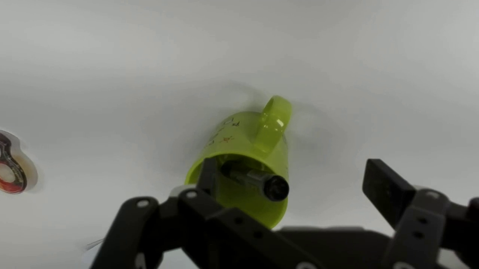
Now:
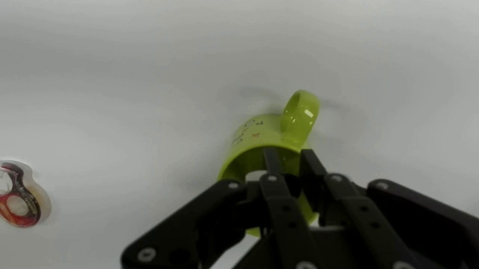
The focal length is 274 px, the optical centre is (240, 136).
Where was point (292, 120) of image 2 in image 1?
[265, 127]
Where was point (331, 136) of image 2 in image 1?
[308, 138]
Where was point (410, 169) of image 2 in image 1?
hidden
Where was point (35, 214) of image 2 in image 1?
[21, 183]
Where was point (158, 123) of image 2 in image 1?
[142, 109]
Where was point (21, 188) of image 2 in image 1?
[9, 158]
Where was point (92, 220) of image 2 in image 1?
[77, 193]
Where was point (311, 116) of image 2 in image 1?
[282, 125]
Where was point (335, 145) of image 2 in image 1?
[311, 148]
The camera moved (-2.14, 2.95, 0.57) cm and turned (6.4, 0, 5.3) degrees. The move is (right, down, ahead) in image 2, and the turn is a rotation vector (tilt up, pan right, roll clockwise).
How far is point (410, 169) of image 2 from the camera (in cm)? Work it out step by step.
Same point in image 1: hidden, so can't triangulate
Estimated depth ≈ 29.7 cm
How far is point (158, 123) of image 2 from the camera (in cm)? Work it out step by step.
Same point in image 1: (142, 109)
Lens distortion: small
Without the rotation = (142, 109) rotated by (-6.4, 0, -5.3) degrees = (142, 149)
Shift in y = 149 - 123 = 26 px
Pixels from centre = 149 - 136 = 13 px
Depth = (focal length · move down - pixels from centre · move ahead) / shift = (274 · 2.95 - 13 · 0.57) / 26 = (808.3 - 7.41) / 26 = 800.89 / 26 = 30.8 cm
